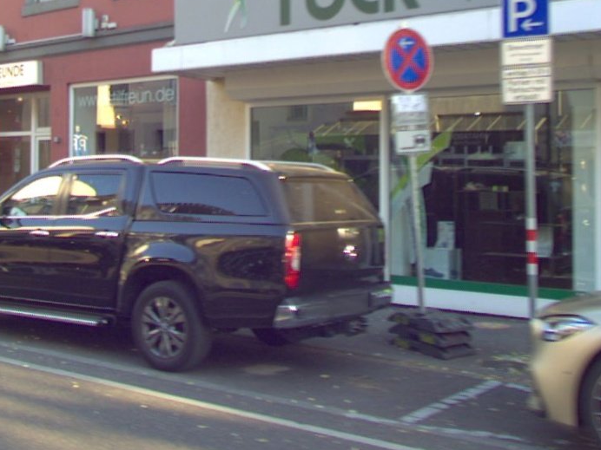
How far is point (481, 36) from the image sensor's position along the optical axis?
8.59m

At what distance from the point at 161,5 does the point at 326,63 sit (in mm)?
3429

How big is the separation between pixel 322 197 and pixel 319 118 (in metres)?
6.15

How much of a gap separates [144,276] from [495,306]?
14.0ft

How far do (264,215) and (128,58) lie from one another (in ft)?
23.2

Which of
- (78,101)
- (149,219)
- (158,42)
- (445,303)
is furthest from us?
(78,101)

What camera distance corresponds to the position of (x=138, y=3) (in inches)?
507

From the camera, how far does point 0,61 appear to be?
14695 millimetres

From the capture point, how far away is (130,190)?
24.6 ft

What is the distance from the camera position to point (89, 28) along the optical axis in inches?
518

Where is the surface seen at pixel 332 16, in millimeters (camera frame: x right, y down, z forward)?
(343, -2252, 9618)

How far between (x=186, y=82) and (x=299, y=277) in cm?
652

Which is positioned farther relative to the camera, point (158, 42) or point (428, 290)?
point (158, 42)

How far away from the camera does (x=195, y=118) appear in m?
12.3

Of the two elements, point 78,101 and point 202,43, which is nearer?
point 202,43

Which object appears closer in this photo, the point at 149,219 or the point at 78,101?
the point at 149,219

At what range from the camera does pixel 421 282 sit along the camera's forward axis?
33.9 ft

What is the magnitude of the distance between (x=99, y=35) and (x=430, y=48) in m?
6.67

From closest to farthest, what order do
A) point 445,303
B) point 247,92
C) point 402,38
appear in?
point 402,38 < point 445,303 < point 247,92

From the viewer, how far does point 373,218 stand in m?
7.75

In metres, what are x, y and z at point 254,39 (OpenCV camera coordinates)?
(-0.56, -2.14, 10.13)

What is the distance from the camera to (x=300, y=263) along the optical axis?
6.67 meters

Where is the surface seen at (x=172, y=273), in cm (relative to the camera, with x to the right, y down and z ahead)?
(-111, 41, 746)
